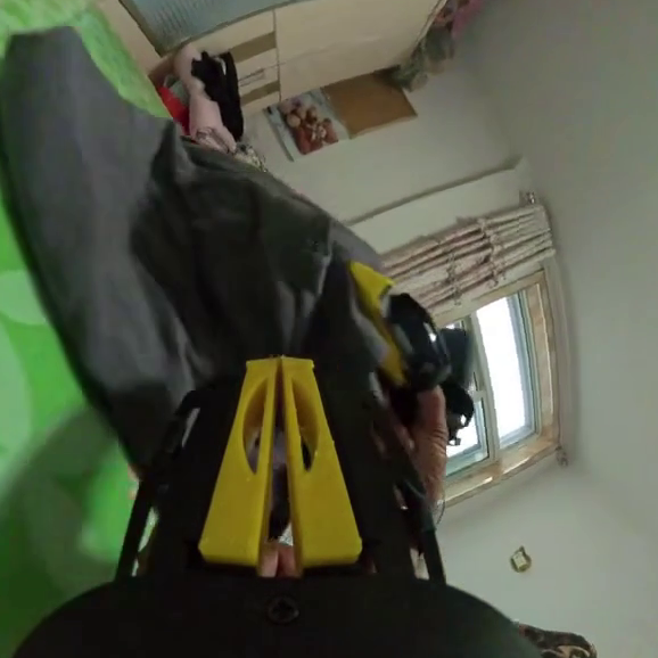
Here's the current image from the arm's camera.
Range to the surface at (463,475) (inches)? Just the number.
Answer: 128.5
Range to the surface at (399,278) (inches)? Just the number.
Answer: 93.3
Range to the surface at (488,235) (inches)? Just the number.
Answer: 94.6
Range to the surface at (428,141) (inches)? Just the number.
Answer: 100.4
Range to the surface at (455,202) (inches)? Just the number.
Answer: 101.1
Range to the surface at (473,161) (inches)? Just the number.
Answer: 102.4
